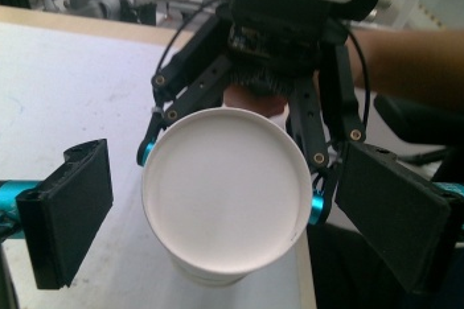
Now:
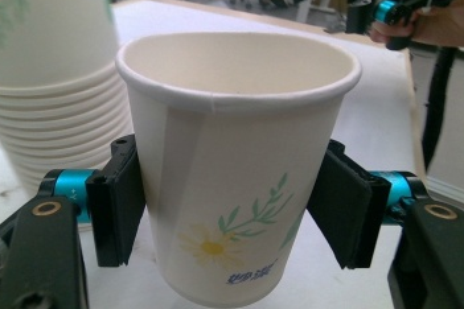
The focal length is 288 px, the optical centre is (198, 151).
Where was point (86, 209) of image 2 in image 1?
on the gripper
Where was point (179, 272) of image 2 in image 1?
out of view
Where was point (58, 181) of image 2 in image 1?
on the gripper
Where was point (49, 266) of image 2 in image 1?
on the gripper
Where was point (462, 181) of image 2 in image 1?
hidden
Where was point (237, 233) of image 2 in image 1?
out of view
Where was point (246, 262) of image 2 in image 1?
out of view
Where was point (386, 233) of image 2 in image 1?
out of view
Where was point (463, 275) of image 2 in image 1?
on the gripper
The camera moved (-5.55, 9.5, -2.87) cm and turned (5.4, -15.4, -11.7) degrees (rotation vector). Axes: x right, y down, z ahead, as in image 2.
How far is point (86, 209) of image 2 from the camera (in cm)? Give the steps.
Match in image 1: it moves with the camera, so can't triangulate
Depth ≈ 7.8 cm
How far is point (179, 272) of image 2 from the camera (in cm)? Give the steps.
Match in image 1: out of view, so can't triangulate
Depth ≈ 9.1 cm
